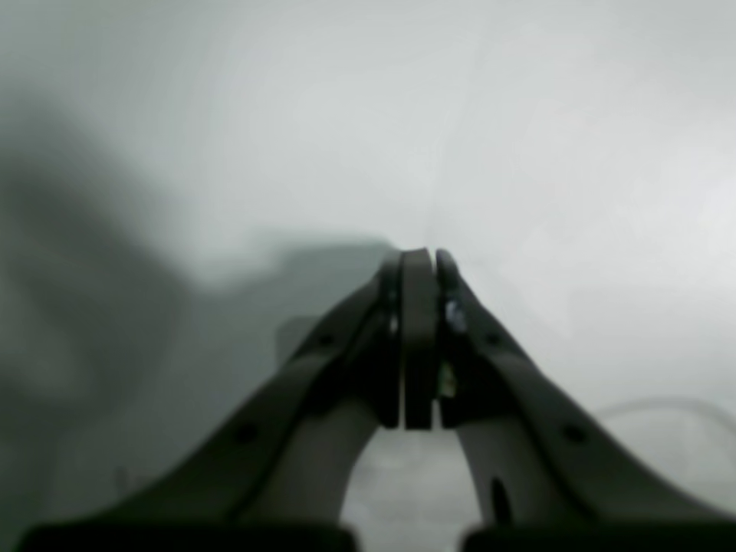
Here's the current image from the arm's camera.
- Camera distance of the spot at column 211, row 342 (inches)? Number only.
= 6.1
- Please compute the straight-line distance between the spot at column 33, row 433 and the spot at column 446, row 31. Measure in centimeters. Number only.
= 22.2
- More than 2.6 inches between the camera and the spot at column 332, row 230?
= yes
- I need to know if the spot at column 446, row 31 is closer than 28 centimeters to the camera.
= yes
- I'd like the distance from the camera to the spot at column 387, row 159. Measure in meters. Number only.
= 0.125
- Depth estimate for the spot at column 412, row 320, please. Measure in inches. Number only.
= 3.6
